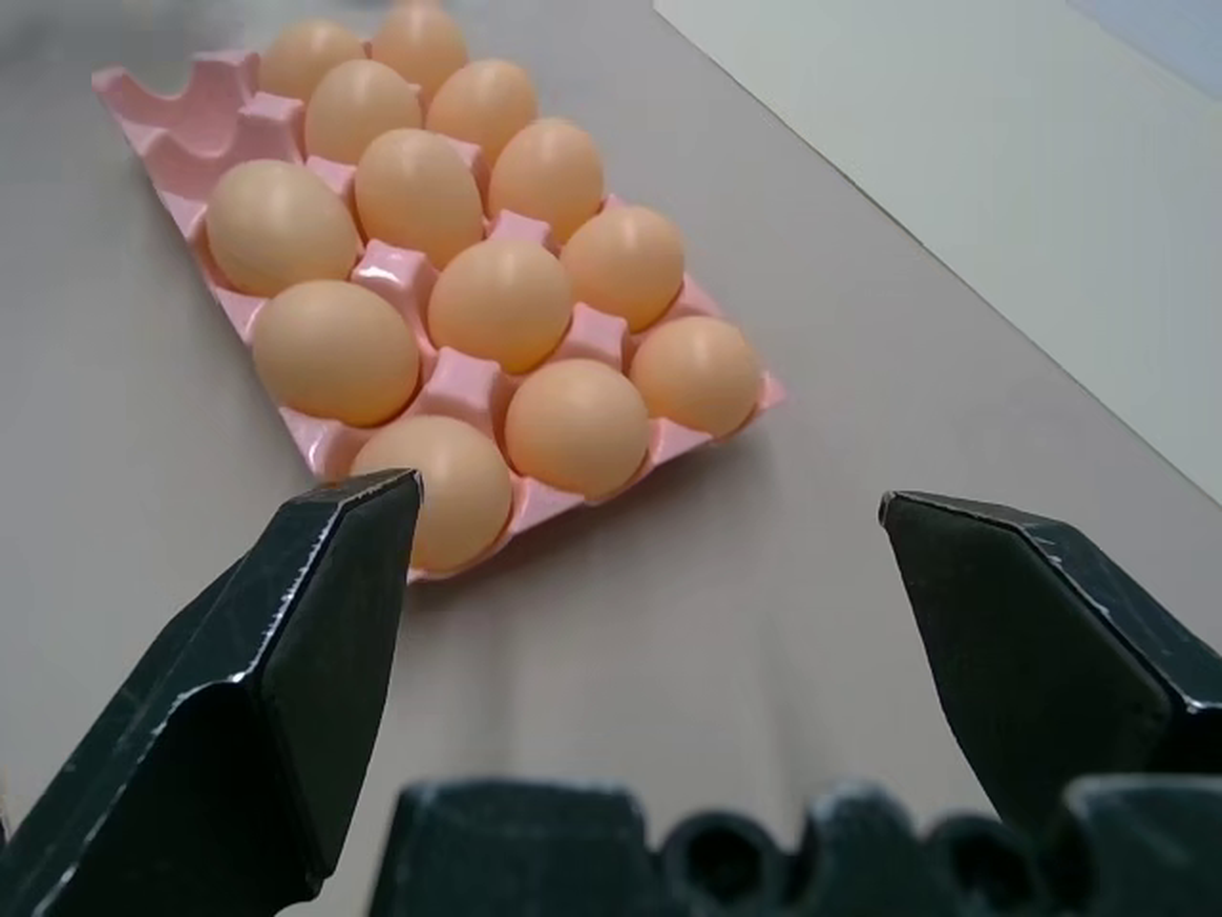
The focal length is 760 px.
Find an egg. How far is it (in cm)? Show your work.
Pixel: (468, 491)
Edges: (399, 421), (483, 551)
Size in the image = √((483 − 399)² + (551 − 421)²) = 155 px
Real size ≈ 4.0 cm
Depth = focal length × real size ÷ size in the image = 760 × 4.0 ÷ 155 = 19.6 cm
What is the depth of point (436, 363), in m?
0.21
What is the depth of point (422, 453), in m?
0.18
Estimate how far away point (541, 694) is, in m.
0.19
